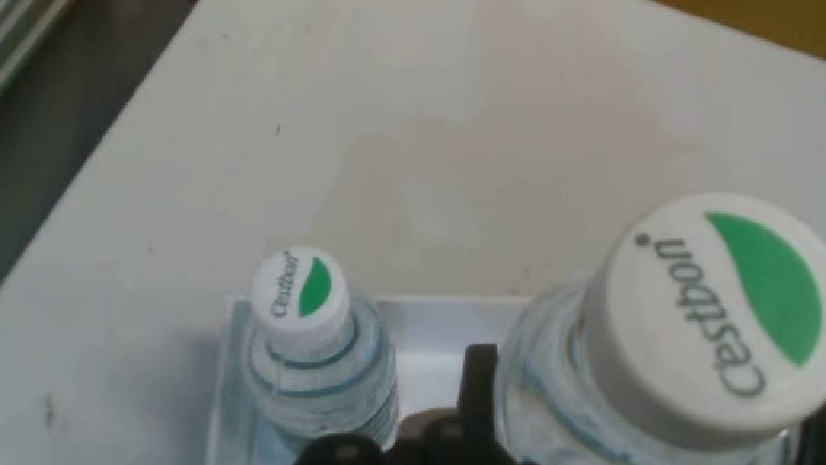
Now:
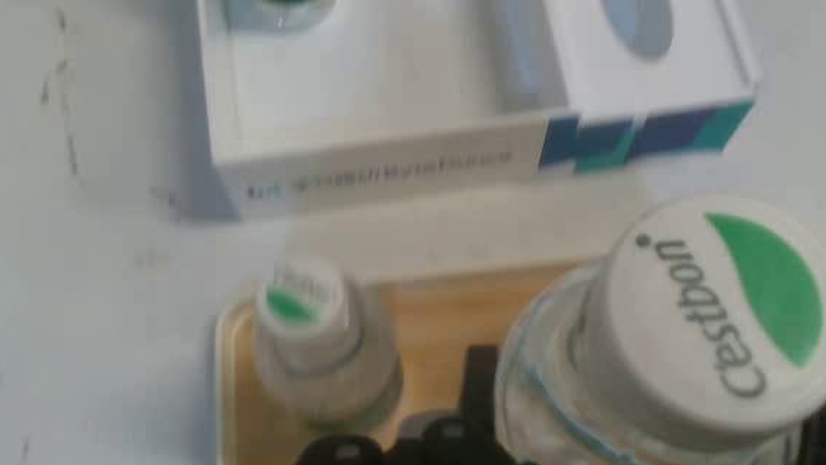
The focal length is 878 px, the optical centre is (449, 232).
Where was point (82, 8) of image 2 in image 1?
[76, 403]
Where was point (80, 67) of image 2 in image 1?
out of view
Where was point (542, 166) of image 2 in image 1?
out of view
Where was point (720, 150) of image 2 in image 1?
out of view
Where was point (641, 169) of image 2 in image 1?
out of view
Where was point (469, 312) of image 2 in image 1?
out of view
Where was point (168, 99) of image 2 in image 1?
out of view
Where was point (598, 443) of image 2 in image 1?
moved
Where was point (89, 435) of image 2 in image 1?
out of view
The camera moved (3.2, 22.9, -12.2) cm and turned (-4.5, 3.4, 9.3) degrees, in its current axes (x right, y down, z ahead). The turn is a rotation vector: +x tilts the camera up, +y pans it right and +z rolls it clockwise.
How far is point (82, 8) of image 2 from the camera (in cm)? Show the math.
Same point in image 1: (76, 403)
Lens distortion: small
Without the rotation = (76, 403) rotated by (4.5, -3.4, -9.3) degrees = (47, 399)
Disparity in y = 399 − 8 = 391 px
Pixels from centre = 399 − 232 = 167 px
Depth = (focal length × move down − pixels from centre × move ahead) ÷ disparity = (878 × 22.9 − 167 × (-12.2)) ÷ 391 = (20106.2 − (-2037.4)) ÷ 391 = 22143.6 ÷ 391 = 56.6 cm
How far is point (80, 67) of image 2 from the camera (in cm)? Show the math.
Same point in image 1: out of view, so can't triangulate
Estimated depth ≈ 55.7 cm
